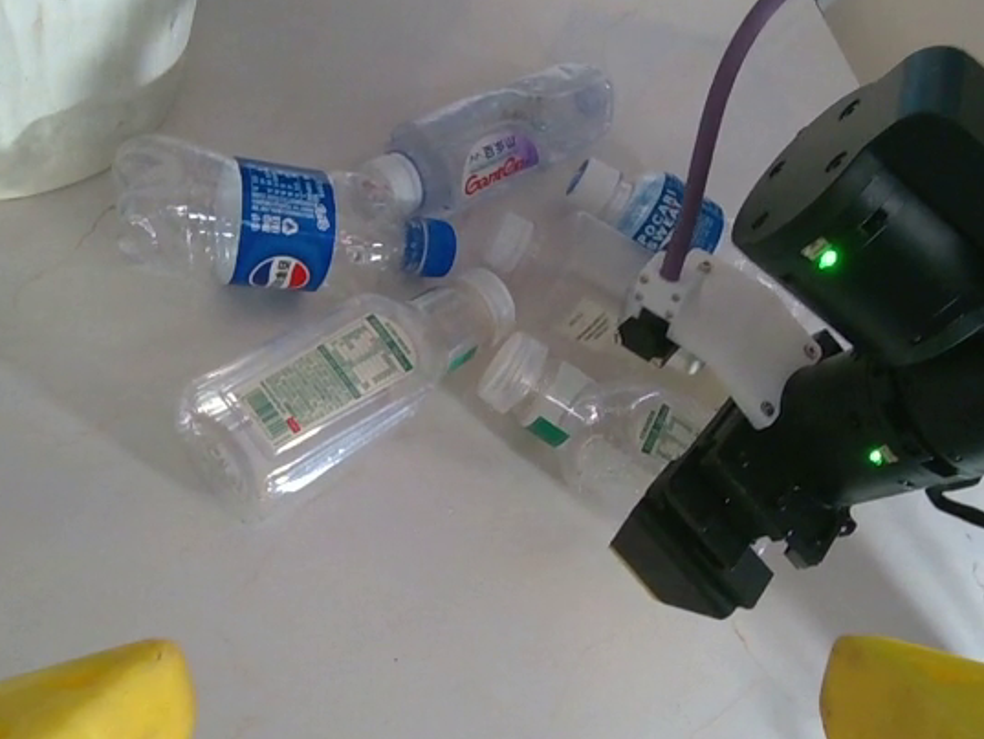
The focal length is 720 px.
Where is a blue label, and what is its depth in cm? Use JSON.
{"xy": [286, 202], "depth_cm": 31.0}
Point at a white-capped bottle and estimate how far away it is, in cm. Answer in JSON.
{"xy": [275, 419], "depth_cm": 27.1}
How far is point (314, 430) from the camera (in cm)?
27.7
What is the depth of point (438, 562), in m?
0.341
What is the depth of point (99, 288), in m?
0.318
